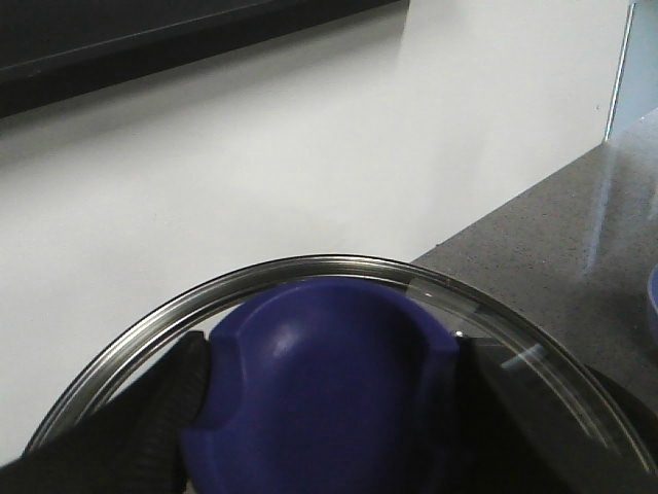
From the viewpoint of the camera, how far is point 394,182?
20.25 inches

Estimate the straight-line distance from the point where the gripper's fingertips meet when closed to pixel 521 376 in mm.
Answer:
78

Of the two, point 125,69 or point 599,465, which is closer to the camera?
point 599,465

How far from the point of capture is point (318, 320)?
11.5cm

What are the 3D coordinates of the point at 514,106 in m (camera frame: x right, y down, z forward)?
(0.214, -0.139, 0.590)

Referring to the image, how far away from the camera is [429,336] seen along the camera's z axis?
0.352 feet

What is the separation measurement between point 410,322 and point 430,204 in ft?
1.537

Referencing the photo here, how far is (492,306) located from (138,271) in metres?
0.282

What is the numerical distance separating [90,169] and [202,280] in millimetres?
132

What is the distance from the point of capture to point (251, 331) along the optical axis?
4.26 inches

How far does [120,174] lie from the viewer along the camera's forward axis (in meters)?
0.341

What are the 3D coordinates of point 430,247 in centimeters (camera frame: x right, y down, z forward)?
(12.0, 2.5, 60.3)

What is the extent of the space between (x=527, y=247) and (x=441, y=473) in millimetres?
538

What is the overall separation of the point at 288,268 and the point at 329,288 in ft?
0.248

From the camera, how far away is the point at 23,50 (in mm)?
233

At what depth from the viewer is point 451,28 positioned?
1.570ft

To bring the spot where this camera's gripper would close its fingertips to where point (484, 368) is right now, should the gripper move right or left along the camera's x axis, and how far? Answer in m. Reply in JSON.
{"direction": "right", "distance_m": 0.030}

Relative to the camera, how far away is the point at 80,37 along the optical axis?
0.800 ft

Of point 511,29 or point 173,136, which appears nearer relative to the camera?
point 173,136

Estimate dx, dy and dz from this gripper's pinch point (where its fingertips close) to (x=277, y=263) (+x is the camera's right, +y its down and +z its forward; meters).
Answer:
(-0.020, -0.019, 0.077)

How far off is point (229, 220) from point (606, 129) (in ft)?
2.045

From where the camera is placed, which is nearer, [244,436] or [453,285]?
[244,436]

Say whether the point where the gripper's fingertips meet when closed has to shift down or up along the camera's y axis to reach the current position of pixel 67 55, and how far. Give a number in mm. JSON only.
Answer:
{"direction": "up", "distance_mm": 114}

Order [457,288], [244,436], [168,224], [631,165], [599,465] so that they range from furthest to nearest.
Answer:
[631,165], [168,224], [457,288], [244,436], [599,465]

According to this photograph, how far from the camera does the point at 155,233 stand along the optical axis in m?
0.374

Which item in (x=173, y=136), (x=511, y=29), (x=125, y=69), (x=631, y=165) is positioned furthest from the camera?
(x=631, y=165)

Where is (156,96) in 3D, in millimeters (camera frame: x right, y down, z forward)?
(-114, -86, 335)
